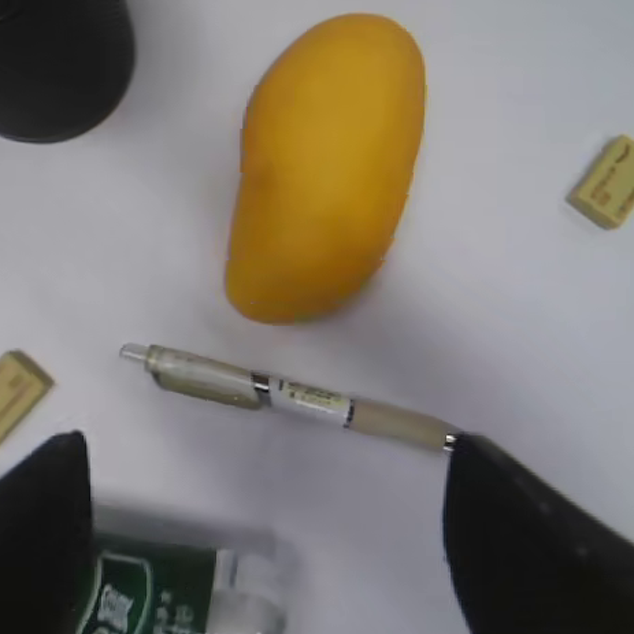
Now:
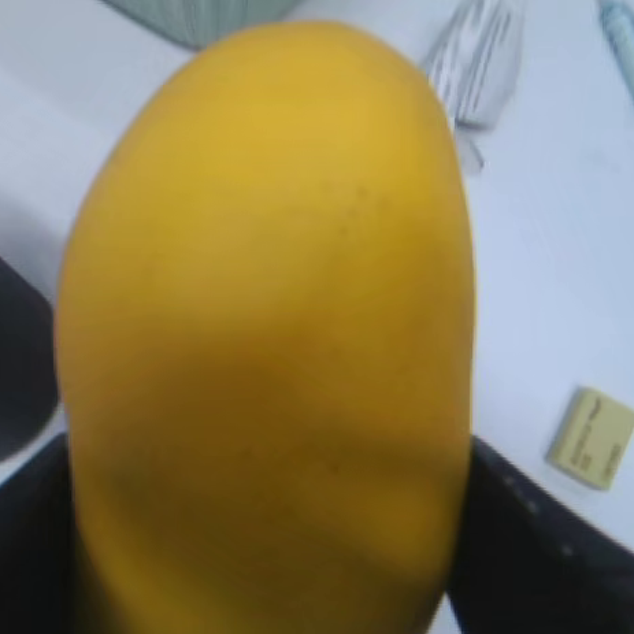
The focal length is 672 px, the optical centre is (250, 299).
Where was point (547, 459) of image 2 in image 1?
[567, 198]
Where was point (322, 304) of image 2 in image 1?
out of view
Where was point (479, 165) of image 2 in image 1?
out of view
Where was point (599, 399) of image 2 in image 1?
[628, 145]
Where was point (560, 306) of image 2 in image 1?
[612, 60]
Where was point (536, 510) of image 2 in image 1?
on the gripper
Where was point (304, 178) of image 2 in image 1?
out of view
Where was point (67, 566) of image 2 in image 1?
on the gripper
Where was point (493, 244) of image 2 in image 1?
out of view
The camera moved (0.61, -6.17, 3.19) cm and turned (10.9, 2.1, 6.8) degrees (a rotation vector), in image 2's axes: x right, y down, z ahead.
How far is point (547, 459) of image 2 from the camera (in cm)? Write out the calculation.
In image 1: (567, 198)
Lens distortion: small
With the camera's turn undone = (567, 198) rotated by (-10.9, -2.1, -6.8) degrees = (527, 293)
Parallax in y = 293 - 459 = -166 px
Pixels from centre = 293 - 299 = -6 px
Depth = (focal length * move down - pixels from centre * move ahead) / parallax = (672 * (-6.17) - (-6) * 3.19) / (-166) = (-4146.24 - (-19.14)) / (-166) = -4127.1 / (-166) = 24.9 cm
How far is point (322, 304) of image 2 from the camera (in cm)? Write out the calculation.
In image 1: out of view, so can't triangulate
Estimated depth ~ 7.7 cm
